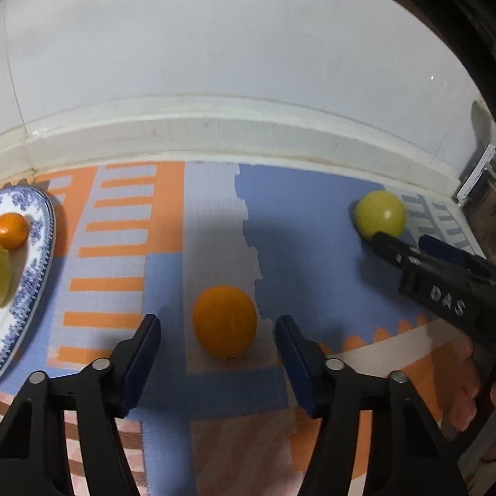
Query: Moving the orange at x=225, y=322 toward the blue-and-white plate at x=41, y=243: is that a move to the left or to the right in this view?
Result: left
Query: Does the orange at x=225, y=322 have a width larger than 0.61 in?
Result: yep
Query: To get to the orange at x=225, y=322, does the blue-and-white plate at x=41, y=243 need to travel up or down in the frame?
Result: down
